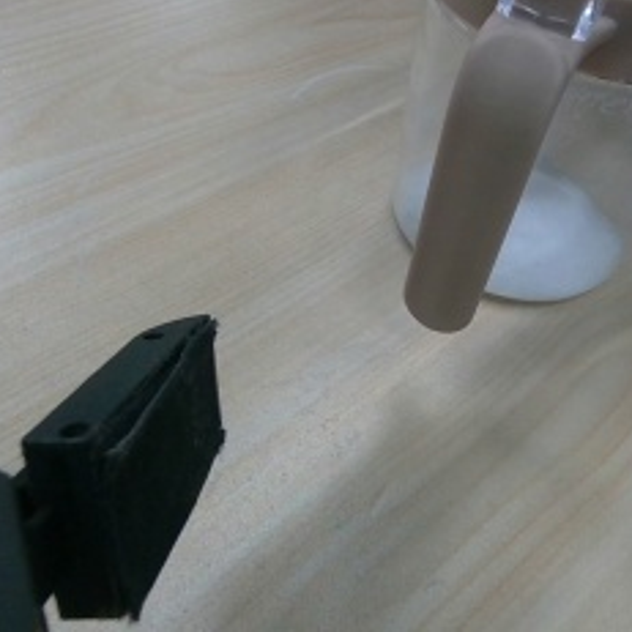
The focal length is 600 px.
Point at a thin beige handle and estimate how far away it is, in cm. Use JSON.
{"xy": [521, 64], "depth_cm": 9.9}
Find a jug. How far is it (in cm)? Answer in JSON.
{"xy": [562, 94], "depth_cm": 10.1}
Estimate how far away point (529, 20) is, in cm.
10.1
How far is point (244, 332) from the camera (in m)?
0.16
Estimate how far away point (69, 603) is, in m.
0.07
